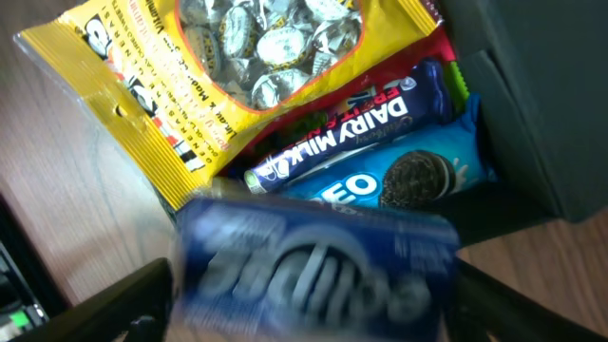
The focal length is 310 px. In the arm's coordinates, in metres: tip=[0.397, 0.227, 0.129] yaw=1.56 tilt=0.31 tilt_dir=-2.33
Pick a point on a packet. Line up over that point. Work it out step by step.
Packet: pixel (307, 271)
Where the gripper would land: (300, 282)
Gap right in the image ≈ 0.006 m
Gap up in the image ≈ 0.014 m
Image right, in the arm's axes = (cos(yaw), sin(yaw)) = (cos(1.56), sin(1.56)) = (0.011, 1.000)
Image up, in the arm's axes = (-sin(yaw), cos(yaw)) = (-1.000, 0.011)
Move = gap right × image right + gap up × image up = 0.006 × (0.011, 1.000) + 0.014 × (-1.000, 0.011) = (-0.014, 0.006) m
New position = tip + move = (0.397, 0.227) + (-0.014, 0.006) = (0.383, 0.233) m
Length of the move = √((-0.014)² + 0.006²) = 0.015 m
Lined up before moving (within 0.02 m)? 0.015 < 0.02, so yes
